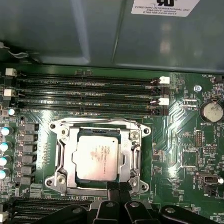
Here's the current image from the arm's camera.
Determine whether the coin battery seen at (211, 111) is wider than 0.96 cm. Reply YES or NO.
YES
